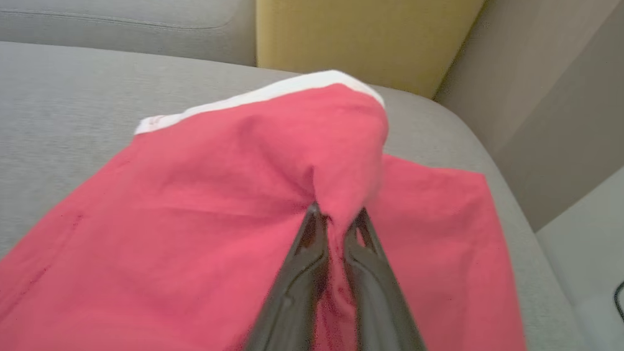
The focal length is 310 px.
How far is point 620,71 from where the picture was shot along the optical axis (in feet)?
0.987

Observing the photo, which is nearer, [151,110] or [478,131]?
[151,110]

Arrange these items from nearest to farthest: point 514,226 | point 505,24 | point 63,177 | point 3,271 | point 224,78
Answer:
point 3,271 < point 63,177 < point 514,226 < point 224,78 < point 505,24

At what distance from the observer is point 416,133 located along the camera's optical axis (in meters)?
0.350

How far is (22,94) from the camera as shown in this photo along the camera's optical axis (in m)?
0.273

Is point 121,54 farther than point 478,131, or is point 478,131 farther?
point 478,131

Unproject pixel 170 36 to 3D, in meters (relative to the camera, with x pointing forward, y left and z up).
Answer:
(0.471, 0.209, 0.206)

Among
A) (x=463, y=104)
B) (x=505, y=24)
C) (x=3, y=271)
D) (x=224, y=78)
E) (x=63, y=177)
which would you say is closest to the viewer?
(x=3, y=271)

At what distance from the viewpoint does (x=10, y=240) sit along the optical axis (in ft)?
0.609

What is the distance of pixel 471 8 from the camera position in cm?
39.8

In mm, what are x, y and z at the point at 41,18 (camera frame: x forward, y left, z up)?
(441, 379, 220)

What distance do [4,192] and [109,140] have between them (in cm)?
7.3

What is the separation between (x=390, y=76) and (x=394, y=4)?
0.104 m

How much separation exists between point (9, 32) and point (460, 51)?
663mm

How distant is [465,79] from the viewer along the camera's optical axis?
1.544 ft

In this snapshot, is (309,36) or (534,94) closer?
(534,94)

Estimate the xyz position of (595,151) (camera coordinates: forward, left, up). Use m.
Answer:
(0.372, -0.374, 0.033)

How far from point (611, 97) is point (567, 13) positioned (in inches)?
4.33

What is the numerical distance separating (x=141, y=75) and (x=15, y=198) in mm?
170

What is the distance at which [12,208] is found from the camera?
0.652 feet

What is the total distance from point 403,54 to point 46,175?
0.423 meters

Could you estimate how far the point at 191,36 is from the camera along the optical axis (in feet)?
1.573

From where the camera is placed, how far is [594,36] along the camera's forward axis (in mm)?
286
